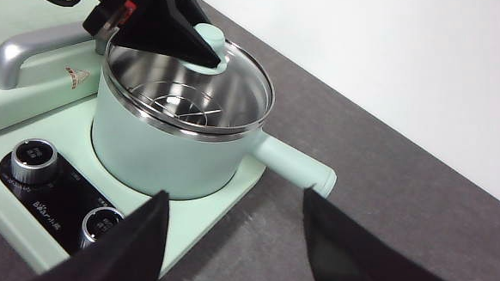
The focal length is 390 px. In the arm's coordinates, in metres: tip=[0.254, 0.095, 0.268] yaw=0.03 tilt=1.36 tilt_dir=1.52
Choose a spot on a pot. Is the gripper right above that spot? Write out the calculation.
Pot: pixel (178, 123)
Where the gripper would land: below the picture
Offset right in the picture ~ -0.015 m
Offset up in the picture ~ 0.152 m
Picture right, in the arm's axes = (cos(yaw), sin(yaw)) = (cos(0.03), sin(0.03)) = (1.000, 0.030)
Picture up, in the arm's axes = (-sin(yaw), cos(yaw)) = (-0.030, 1.000)
Move = offset right * picture right + offset up * picture up = -0.015 * (1.000, 0.030) + 0.152 * (-0.030, 1.000) = (-0.020, 0.152) m
Target = tip + move = (0.254, 0.095) + (-0.020, 0.152) = (0.234, 0.247) m
Length of the move = sqrt((-0.020)**2 + 0.152**2) = 0.153 m
Lined up (within 0.02 m)? 0.153 >= 0.02, so no
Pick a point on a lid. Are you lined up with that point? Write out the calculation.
Lid: pixel (227, 98)
Where the gripper would land: below the picture
Offset right in the picture ~ 0.032 m
Offset up in the picture ~ 0.251 m
Picture right, in the arm's axes = (cos(yaw), sin(yaw)) = (cos(0.03), sin(0.03)) = (1.000, 0.030)
Picture up, in the arm's axes = (-sin(yaw), cos(yaw)) = (-0.030, 1.000)
Move = offset right * picture right + offset up * picture up = 0.032 * (1.000, 0.030) + 0.251 * (-0.030, 1.000) = (0.024, 0.252) m
Target = tip + move = (0.254, 0.095) + (0.024, 0.252) = (0.278, 0.347) m
Length of the move = sqrt(0.024**2 + 0.252**2) = 0.253 m
Lined up (within 0.02 m)? 0.253 >= 0.02, so no
